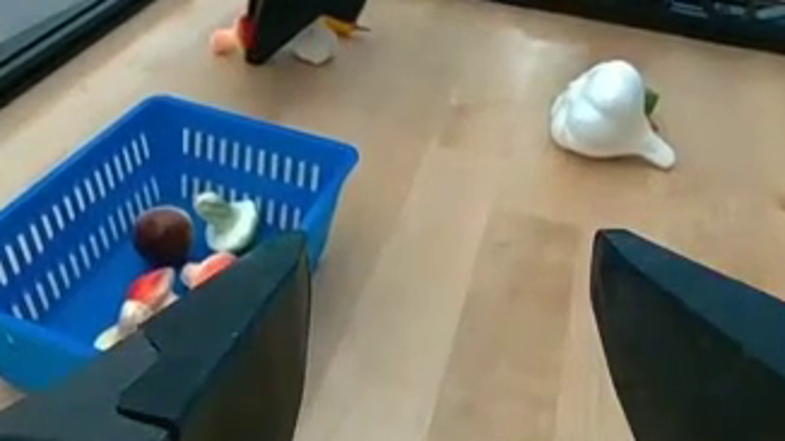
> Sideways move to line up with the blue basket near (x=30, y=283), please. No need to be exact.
Maybe 16cm left.
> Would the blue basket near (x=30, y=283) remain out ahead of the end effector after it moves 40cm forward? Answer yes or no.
no
